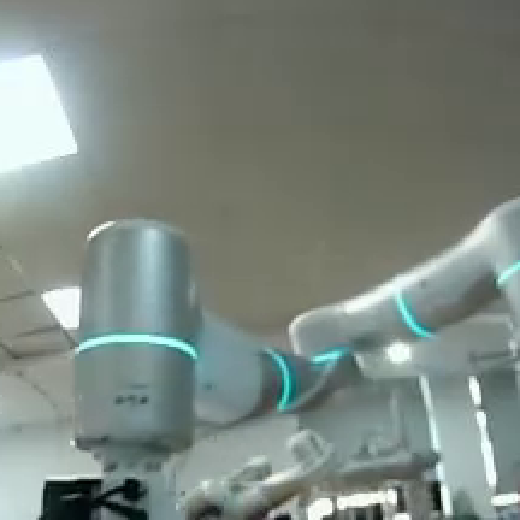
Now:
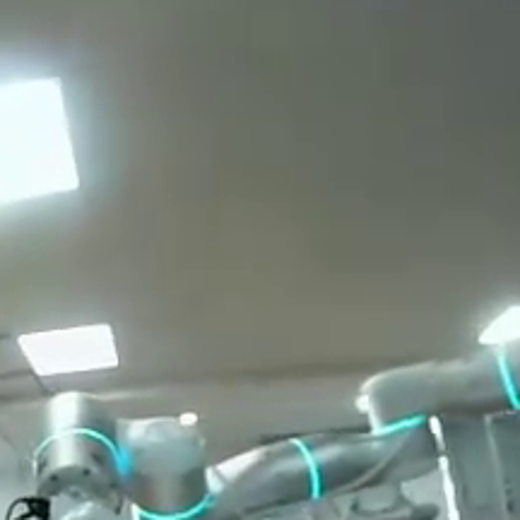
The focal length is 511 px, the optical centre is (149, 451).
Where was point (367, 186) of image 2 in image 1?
[367, 134]
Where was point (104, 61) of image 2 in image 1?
[84, 34]
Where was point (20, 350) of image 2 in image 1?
[46, 306]
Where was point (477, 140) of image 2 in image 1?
[476, 84]
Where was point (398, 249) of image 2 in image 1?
[410, 196]
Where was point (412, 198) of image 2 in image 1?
[417, 145]
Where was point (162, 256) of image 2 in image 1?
[171, 211]
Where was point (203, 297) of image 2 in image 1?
[218, 249]
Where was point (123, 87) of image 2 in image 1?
[107, 56]
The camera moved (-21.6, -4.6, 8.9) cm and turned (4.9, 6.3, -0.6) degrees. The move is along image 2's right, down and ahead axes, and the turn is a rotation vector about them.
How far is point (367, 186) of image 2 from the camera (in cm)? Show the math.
Same point in image 1: (367, 134)
Lens distortion: too large to triangulate
Depth by eye ≈ 203.1 cm
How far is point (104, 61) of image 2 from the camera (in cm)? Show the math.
Same point in image 1: (84, 34)
Lens distortion: too large to triangulate
Depth by eye ≈ 135.2 cm
